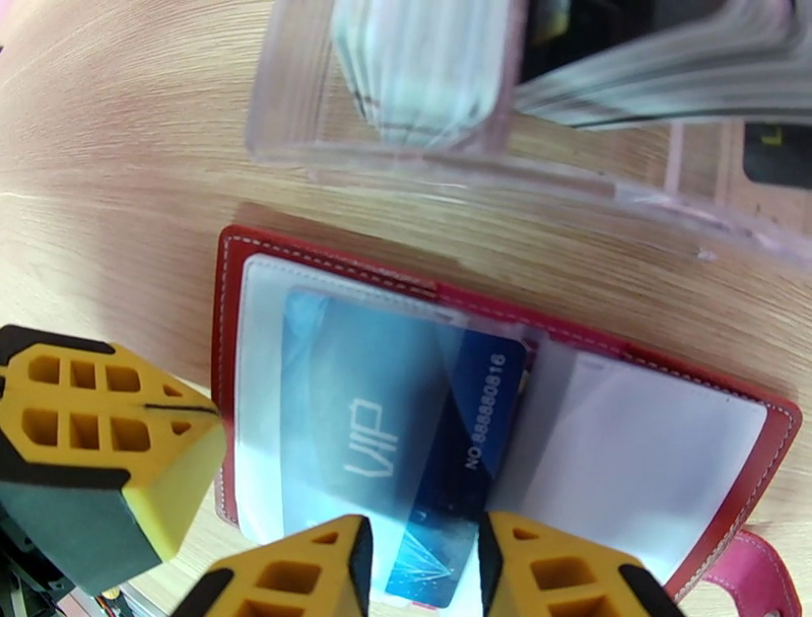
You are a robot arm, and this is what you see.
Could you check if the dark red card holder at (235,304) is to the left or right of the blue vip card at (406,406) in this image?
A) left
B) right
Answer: A)
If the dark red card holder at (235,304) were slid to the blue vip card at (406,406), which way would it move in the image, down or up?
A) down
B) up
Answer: A)
